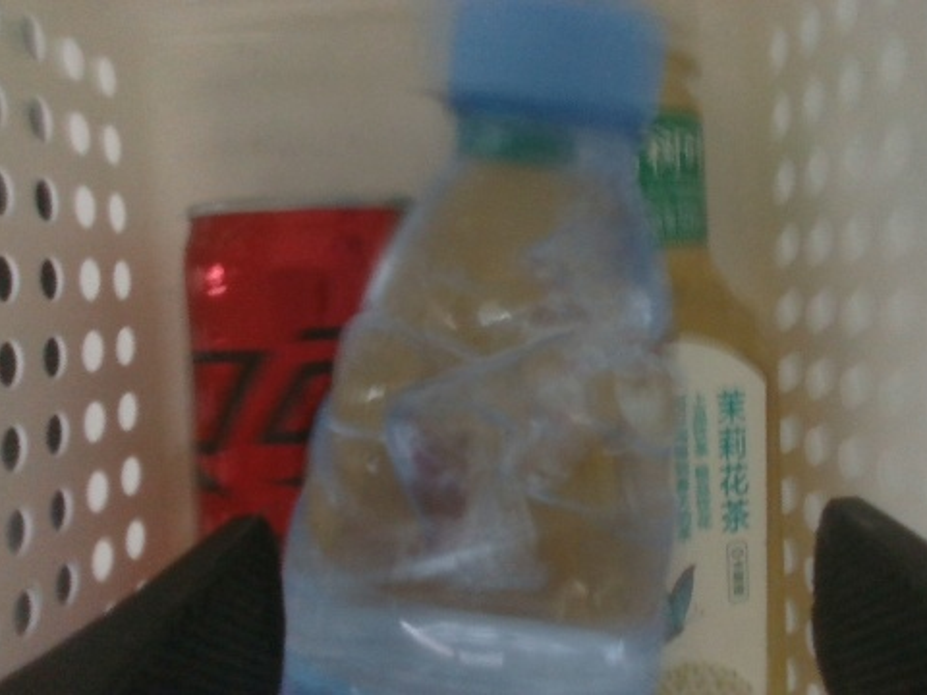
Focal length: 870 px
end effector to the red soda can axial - 8.2 centimetres.
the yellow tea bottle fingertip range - 10.5 centimetres.
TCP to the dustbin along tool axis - 7.2 centimetres.
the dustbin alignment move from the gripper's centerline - 10.6 centimetres to the left / 1.9 centimetres up.
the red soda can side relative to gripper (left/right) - Left.
